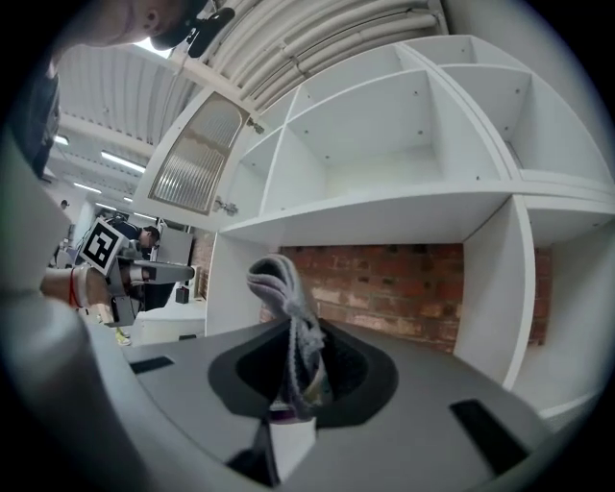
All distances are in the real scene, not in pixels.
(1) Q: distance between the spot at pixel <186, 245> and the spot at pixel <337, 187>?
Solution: ~94 in
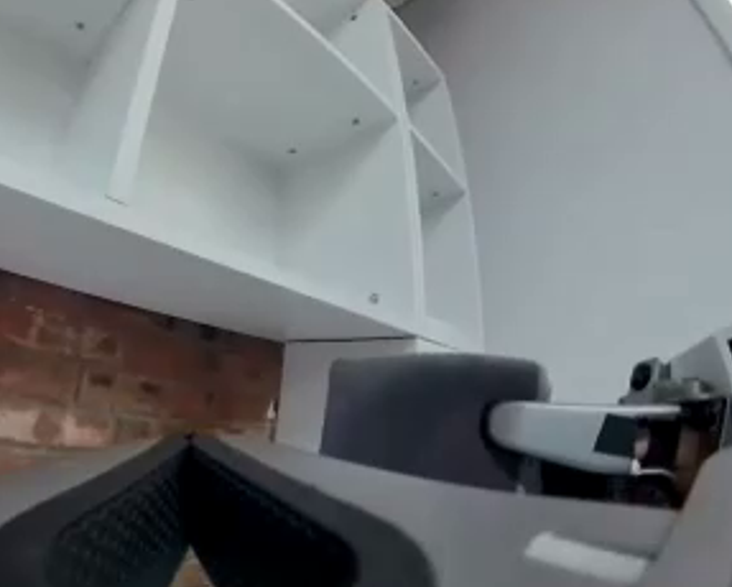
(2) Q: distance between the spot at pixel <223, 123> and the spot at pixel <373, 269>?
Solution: ~13 in
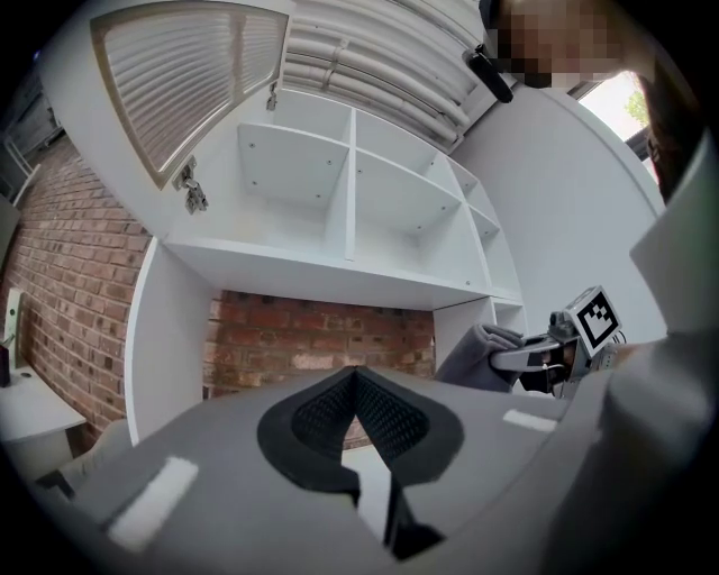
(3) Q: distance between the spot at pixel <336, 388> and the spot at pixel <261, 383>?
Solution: ~18 in
